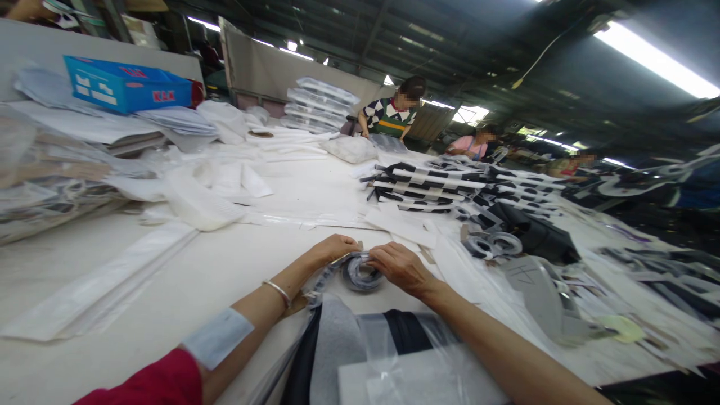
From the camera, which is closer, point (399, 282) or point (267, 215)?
point (399, 282)

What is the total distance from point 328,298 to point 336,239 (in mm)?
133

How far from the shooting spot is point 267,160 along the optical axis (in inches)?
26.26

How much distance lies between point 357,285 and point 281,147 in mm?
825

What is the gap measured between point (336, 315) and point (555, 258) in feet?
2.584

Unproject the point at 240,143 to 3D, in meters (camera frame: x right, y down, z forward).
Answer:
(-0.516, -0.313, 0.775)

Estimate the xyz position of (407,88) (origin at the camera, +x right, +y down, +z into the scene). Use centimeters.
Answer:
(33.9, -92.6, 112.0)

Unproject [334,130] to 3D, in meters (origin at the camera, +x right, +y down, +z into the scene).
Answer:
(-0.134, -0.575, 1.146)

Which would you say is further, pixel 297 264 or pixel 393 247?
pixel 393 247

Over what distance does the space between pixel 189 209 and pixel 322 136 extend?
902 mm

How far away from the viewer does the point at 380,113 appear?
4.467ft

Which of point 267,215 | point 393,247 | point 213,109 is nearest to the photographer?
point 393,247

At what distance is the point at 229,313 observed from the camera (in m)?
0.218

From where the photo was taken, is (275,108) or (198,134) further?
(275,108)

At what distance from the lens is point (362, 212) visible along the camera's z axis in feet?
1.837

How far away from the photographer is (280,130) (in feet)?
3.103

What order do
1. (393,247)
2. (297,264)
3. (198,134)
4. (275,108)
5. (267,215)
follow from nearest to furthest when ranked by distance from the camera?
1. (297,264)
2. (393,247)
3. (267,215)
4. (198,134)
5. (275,108)

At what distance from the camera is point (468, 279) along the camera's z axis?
43.8 cm

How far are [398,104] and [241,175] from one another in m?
1.401

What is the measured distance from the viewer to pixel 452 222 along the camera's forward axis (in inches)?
27.11

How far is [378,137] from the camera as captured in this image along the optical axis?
1.445 m

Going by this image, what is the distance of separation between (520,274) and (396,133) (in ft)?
4.710

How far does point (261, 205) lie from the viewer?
48.6cm
